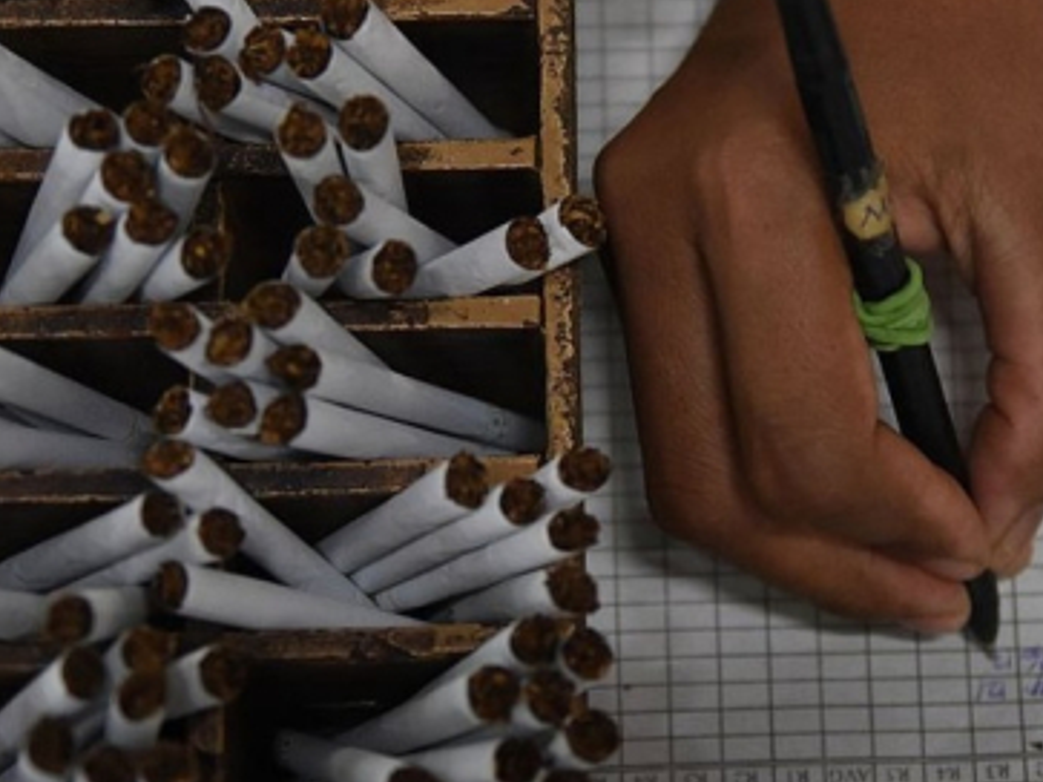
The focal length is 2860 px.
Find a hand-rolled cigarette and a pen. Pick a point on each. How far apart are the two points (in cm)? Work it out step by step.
Hand-rolled cigarette: pixel (400, 398), depth ≈ 54.9 cm
Pen: pixel (869, 234), depth ≈ 55.8 cm
Difference across the image ≈ 9.6 cm
Depth difference = 55.8 - 54.9 = 0.9 cm
Distance = √(difference across the image² + depth difference²) = √(9.6² + 0.9²) = 9.6 cm
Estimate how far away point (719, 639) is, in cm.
63.7
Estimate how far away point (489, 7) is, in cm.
57.0
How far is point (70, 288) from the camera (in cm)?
55.4
